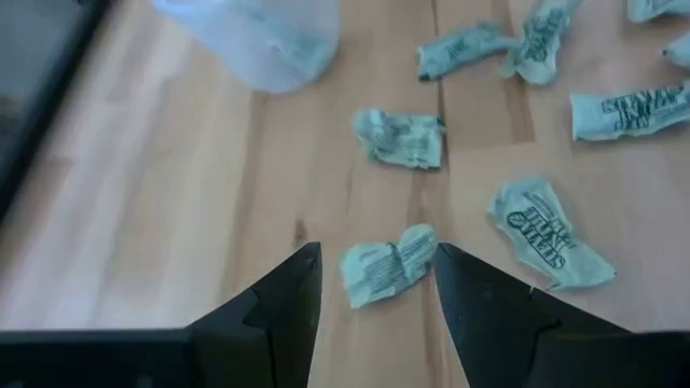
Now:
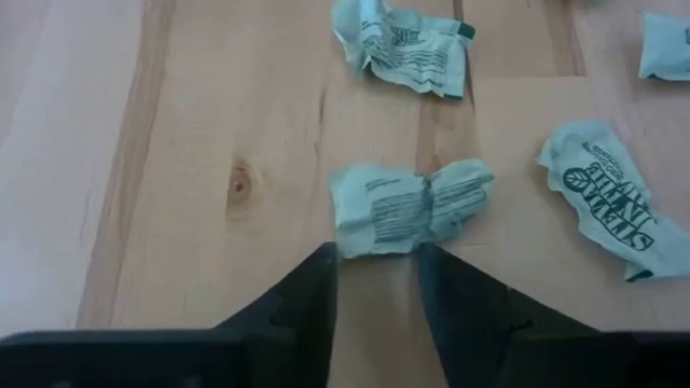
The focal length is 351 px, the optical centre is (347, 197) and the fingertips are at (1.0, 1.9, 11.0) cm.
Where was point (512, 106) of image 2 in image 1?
[476, 170]
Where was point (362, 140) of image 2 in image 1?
[374, 202]
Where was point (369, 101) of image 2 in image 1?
[380, 175]
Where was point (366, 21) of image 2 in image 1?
[374, 124]
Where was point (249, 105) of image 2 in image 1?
[306, 183]
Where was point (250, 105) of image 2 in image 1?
[307, 183]
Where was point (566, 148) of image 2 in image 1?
[509, 198]
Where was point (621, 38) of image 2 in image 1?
[562, 110]
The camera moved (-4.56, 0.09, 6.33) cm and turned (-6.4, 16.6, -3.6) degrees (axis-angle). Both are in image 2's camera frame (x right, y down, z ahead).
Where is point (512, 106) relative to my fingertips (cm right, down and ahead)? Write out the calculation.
In image 1: (476, 170)
Lens distortion: small
With the camera's turn undone = (476, 170) rotated by (6.4, -16.6, 3.6) degrees = (372, 137)
Parallax in x = 372 - 512 = -140 px
Pixels from centre = 372 - 347 = 25 px
Depth = (focal length · move right - pixels from centre · move ahead) / parallax = (351 · (-4.56) - 25 · 6.33) / (-140) = (-1600.56 - 158.25) / (-140) = -1758.81 / (-140) = 12.6 cm
Right of the camera = (x - centre x) · depth / focal length = (512 - 347) · 12.6 / 351 = 5.9 cm
Down from the camera = (y - centre y) · depth / focal length = (106 - 197) · 12.6 / 351 = -3.3 cm
Offset = (right, down, depth) - fingertips = (5.9, -3.3, 12.6) - (1.0, 1.9, 11.0) = (4.9, -5.2, 1.6) cm
If I closed now, would that point be between the fingertips? no
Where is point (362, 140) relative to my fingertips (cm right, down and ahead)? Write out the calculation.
In image 1: (374, 202)
Lens distortion: small
With the camera's turn undone = (374, 202) rotated by (6.4, -16.6, 3.6) degrees = (272, 161)
Parallax in x = 272 - 362 = -90 px
Pixels from centre = 272 - 347 = -75 px
Depth = (focal length · move right - pixels from centre · move ahead) / parallax = (351 · (-4.56) - (-75) · 6.33) / (-90) = (-1600.56 - (-474.75)) / (-90) = -1125.81 / (-90) = 12.5 cm
Right of the camera = (x - centre x) · depth / focal length = (362 - 347) · 12.5 / 351 = 0.5 cm
Down from the camera = (y - centre y) · depth / focal length = (140 - 197) · 12.5 / 351 = -2.0 cm
Offset = (right, down, depth) - fingertips = (0.5, -2.0, 12.5) - (1.0, 1.9, 11.0) = (-0.5, -3.9, 1.5) cm
If I closed now, would that point be between the fingertips? no
